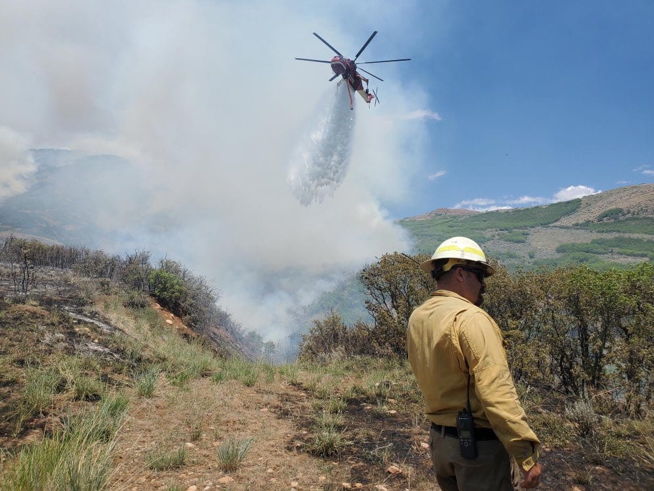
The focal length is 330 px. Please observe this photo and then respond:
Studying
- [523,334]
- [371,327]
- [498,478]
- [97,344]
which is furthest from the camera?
[371,327]

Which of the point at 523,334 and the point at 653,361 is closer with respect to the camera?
the point at 653,361

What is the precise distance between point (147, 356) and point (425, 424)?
6.33 meters

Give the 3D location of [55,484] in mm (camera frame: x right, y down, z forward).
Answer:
(-2191, 1929, 2630)

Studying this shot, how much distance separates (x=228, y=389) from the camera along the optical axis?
6939mm

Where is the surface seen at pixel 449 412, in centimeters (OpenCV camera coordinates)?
(88, 119, 234)

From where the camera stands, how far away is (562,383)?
31.1 ft

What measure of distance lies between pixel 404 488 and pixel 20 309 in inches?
395

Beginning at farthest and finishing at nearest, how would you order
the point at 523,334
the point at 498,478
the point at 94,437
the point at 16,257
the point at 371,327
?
the point at 16,257 → the point at 371,327 → the point at 523,334 → the point at 94,437 → the point at 498,478

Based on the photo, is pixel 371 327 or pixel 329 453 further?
pixel 371 327

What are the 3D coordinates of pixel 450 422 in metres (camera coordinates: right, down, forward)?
(0.87, 1.25, 2.31)

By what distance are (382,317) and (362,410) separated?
6045mm

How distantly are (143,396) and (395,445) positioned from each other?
14.1ft

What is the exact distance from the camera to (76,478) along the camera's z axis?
2.63 metres

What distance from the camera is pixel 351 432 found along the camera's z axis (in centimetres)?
540

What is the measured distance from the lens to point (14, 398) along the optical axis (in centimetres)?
457

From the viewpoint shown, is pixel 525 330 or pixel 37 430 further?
pixel 525 330

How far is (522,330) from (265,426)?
8.66 m

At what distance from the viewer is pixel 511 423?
1.97 metres

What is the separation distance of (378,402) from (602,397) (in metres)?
5.68

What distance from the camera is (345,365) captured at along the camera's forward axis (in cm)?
1058

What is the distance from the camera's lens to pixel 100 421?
3662mm

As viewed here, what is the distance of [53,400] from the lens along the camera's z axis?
477 centimetres
